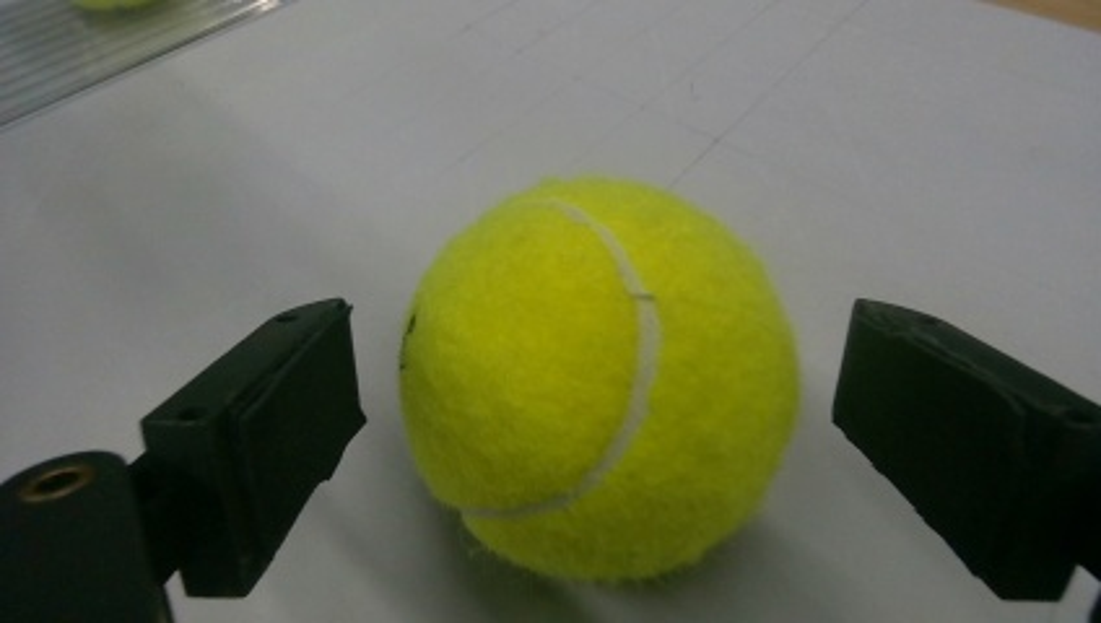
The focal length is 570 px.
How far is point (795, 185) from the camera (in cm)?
17.9
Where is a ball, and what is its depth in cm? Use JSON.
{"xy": [598, 377], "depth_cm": 7.3}
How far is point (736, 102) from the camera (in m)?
0.205
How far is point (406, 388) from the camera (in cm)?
9.1
